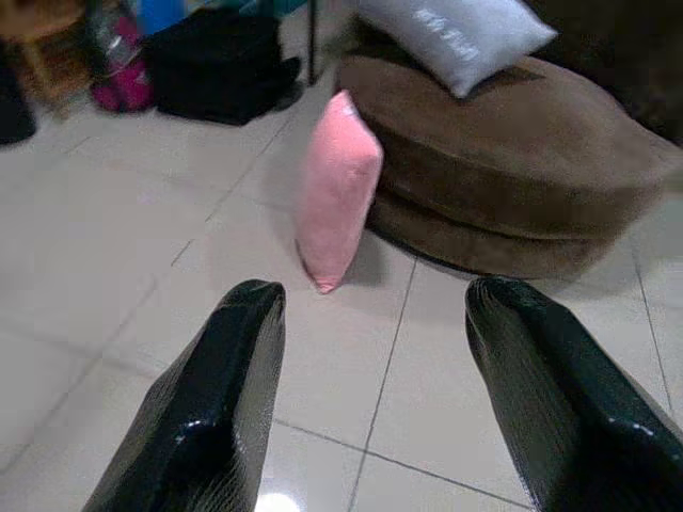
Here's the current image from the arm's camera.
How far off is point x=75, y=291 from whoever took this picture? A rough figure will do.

0.96m

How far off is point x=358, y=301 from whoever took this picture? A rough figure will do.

0.98m

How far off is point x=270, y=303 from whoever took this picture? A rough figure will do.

0.09m

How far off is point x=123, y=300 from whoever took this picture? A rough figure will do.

0.95m

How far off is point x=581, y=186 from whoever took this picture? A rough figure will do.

0.81m

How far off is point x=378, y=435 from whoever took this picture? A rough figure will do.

0.78m

